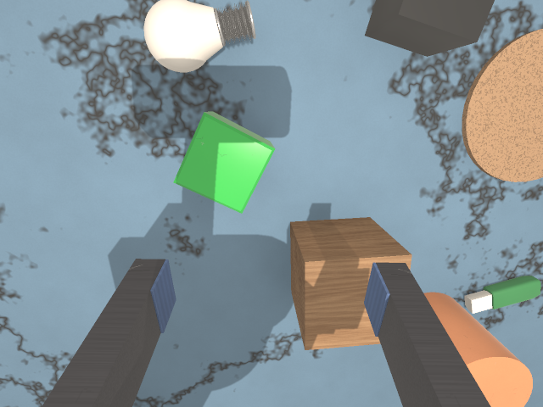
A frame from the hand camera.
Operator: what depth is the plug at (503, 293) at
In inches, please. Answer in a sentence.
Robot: I'd say 8.4 inches.
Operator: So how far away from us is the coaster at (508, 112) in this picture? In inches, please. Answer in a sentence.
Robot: That's 7.1 inches.
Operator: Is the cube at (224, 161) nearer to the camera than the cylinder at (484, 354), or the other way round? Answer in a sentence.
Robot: The cube is nearer the lens.
